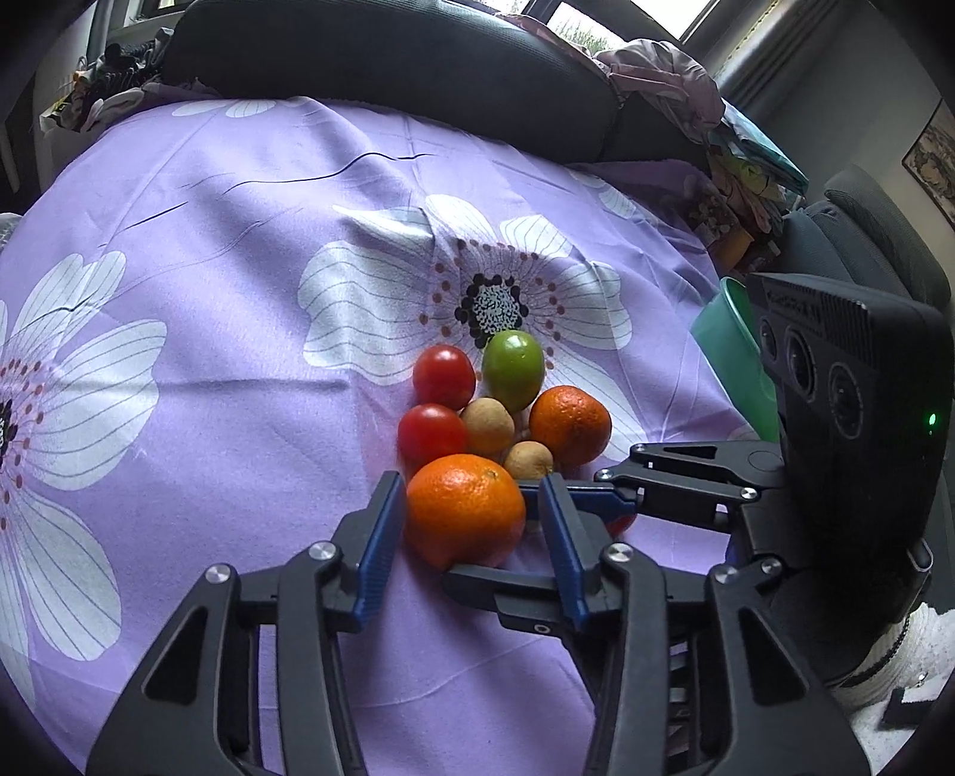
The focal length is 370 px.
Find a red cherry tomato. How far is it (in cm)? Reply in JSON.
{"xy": [442, 375], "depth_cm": 15.9}
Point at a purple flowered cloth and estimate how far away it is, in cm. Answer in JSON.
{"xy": [224, 295], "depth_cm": 14.2}
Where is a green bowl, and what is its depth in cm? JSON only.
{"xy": [724, 329], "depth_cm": 25.7}
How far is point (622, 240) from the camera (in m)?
0.39
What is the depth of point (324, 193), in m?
0.22
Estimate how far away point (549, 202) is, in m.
0.37
